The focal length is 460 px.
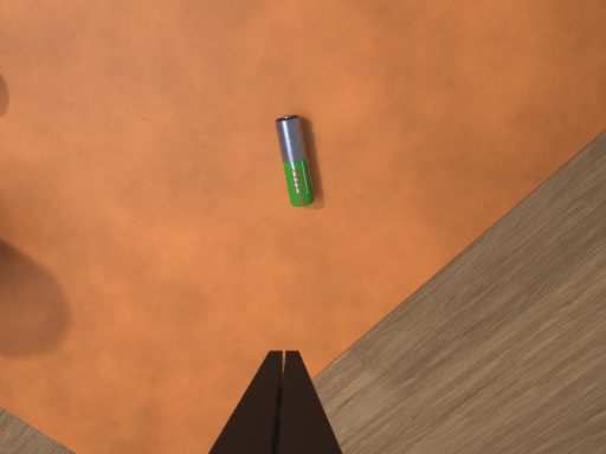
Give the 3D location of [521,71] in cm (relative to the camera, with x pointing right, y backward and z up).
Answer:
(11.7, -24.4, 8.3)

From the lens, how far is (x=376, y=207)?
10.89 inches

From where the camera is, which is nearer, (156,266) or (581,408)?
(156,266)

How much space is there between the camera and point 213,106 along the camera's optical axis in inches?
10.17

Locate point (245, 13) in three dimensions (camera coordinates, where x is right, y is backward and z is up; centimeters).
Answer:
(-3.0, -23.9, 11.2)

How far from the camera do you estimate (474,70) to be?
0.24 m

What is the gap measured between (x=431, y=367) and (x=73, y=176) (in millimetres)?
1012

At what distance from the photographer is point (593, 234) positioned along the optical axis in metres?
0.96

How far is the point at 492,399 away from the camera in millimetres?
1134

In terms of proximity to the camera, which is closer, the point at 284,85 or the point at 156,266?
the point at 284,85

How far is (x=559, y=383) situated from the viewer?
3.632 ft

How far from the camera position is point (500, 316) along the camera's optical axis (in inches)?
41.10

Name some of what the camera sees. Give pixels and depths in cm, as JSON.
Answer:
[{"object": "battery", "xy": [295, 160], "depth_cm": 25.3}]

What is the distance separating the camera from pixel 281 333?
12.37 inches

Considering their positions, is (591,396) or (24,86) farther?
(591,396)

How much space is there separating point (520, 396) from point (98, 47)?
3.959 ft

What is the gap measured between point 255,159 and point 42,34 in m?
0.13

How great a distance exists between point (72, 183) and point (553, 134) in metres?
0.28
